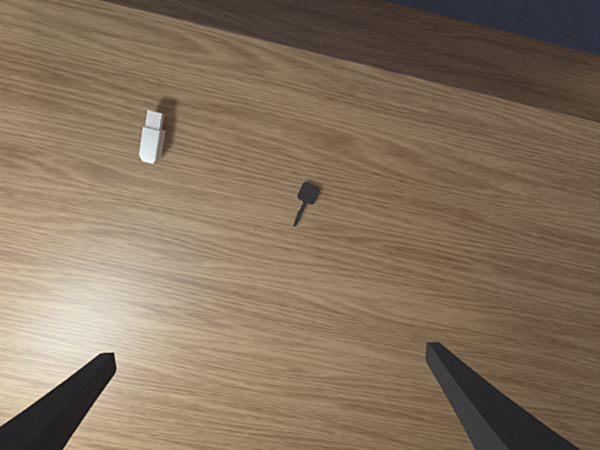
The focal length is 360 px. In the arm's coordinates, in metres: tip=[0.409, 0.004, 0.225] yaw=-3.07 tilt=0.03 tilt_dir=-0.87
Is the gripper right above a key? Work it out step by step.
Key: pixel (306, 198)
Spot straight below the gripper: (290, 205)
Gap right in the picture ≈ 0.019 m
Gap up in the picture ≈ 0.009 m
Picture right, in the arm's axes = (cos(yaw), sin(yaw)) = (cos(-3.07), sin(-3.07)) = (-0.997, -0.072)
Picture up, in the arm's axes = (-sin(yaw), cos(yaw)) = (0.072, -0.997)
Move = gap right × picture right + gap up × picture up = 0.019 × (-0.997, -0.072) + 0.009 × (0.072, -0.997) = (-0.018, -0.010) m
Target = tip + move = (0.409, 0.004) + (-0.018, -0.010) = (0.391, -0.006) m
Length of the move = √((-0.018)² + (-0.010)²) = 0.021 m
Lined up (within 0.02 m)? 0.021 ≥ 0.02, so no
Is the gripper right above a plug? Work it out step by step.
Plug: pixel (152, 138)
Spot straight below the gripper: (290, 205)
Gap right in the picture ≈ -0.143 m
Gap up in the picture ≈ 0.078 m
Picture right, in the arm's axes = (cos(yaw), sin(yaw)) = (cos(-3.07), sin(-3.07)) = (-0.997, -0.072)
Picture up, in the arm's axes = (-sin(yaw), cos(yaw)) = (0.072, -0.997)
Move = gap right × picture right + gap up × picture up = -0.143 × (-0.997, -0.072) + 0.078 × (0.072, -0.997) = (0.148, -0.067) m
Target = tip + move = (0.409, 0.004) + (0.148, -0.067) = (0.557, -0.063) m
Length of the move = √(0.148² + (-0.067)²) = 0.162 m
Lined up (within 0.02 m)? 0.162 ≥ 0.02, so no
